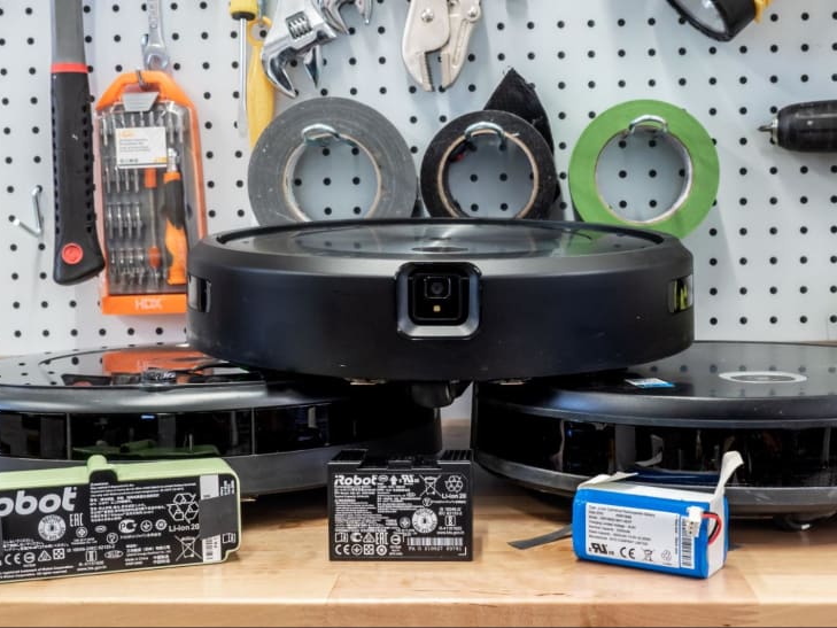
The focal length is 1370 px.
depth of the black robot vacuum with camera at 439,299	81 cm
the screwdriver bit set width across	9 cm
true length of the screwdriver bit set	20 cm
